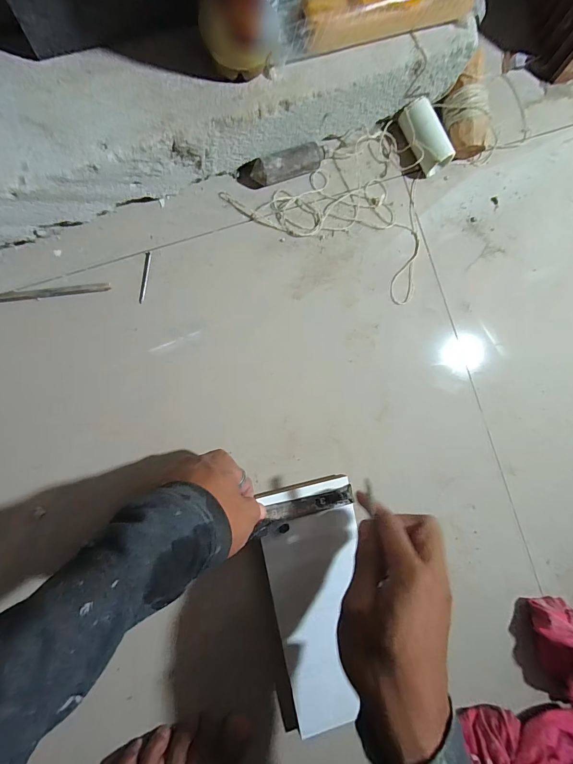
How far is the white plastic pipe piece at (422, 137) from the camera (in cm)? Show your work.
Endpoints: (408, 103), (442, 167)
True span ≈ 7.6 cm
Apparent span = √((442 - 408)² + (167 - 103)²) = 72 px
Focal length ≈ 340 px
Distance from the camera = focal length · true span / apparent span = 340 · 7.6 / 72 = 35.9 cm
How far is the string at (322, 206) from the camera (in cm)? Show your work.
Endpoints: (219, 192), (409, 300)
True span ≈ 23.0 cm
Apparent span = √((409 - 219)² + (300 - 192)²) = 219 px
Distance from the camera = focal length · true span / apparent span = 340 · 23.0 / 219 = 35.7 cm
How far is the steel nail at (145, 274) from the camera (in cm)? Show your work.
Endpoints: (149, 251), (141, 304)
True span ≈ 5.1 cm
Apparent span = √((149 - 141)² + (304 - 251)²) = 54 px
Distance from the camera = focal length · true span / apparent span = 340 · 5.1 / 54 = 32.1 cm
